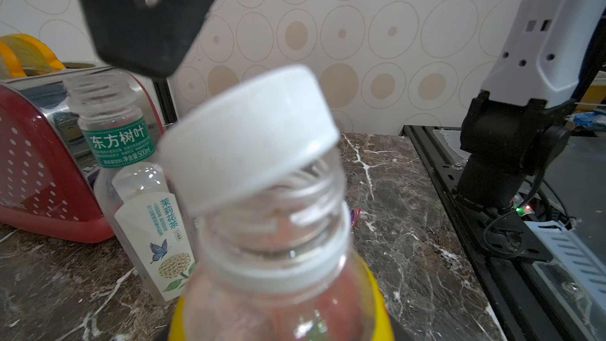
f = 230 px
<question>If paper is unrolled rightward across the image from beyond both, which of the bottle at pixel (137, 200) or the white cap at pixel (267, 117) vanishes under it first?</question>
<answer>the bottle</answer>
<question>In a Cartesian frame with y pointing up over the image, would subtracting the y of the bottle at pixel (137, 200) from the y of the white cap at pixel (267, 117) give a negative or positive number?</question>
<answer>positive</answer>
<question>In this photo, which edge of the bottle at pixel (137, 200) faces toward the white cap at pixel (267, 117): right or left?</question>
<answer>right</answer>
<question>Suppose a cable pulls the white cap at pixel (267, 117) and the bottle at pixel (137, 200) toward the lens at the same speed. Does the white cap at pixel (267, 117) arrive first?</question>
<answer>yes</answer>
